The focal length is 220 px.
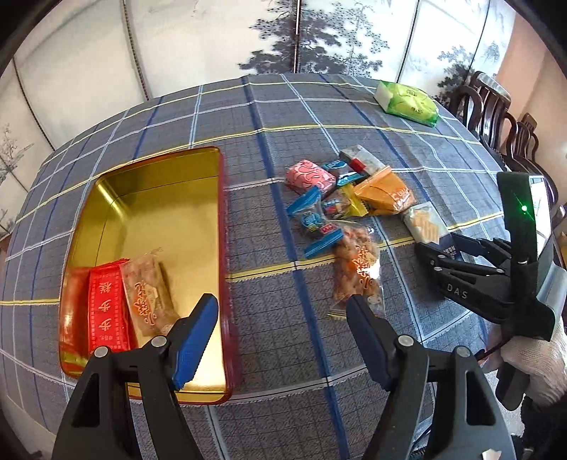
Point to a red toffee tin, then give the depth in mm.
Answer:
(152,212), 227 mm

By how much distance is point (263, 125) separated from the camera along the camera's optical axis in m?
0.310

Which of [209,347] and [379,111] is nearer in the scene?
[209,347]

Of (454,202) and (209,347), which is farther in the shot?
(454,202)

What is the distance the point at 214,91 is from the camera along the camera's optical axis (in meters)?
0.389

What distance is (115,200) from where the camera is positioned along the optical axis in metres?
0.230

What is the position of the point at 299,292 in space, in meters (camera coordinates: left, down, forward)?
(-0.015, 0.046, 0.190)

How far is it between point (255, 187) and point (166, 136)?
0.691 feet

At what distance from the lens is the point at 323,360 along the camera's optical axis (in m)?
0.161

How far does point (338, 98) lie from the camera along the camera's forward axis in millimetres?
379

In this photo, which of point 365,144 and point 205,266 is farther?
point 365,144

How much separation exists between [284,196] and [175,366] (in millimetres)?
205

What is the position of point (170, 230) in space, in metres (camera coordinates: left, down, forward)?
(0.121, -0.011, 0.217)

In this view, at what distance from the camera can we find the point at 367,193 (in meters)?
0.212

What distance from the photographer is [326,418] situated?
0.135 m

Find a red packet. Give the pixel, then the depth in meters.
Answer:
(106, 311), 0.154 meters

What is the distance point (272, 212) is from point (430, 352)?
0.644 feet

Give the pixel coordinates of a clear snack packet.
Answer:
[149,297]

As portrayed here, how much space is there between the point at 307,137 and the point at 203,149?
0.161m

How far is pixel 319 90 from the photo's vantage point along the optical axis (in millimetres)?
394
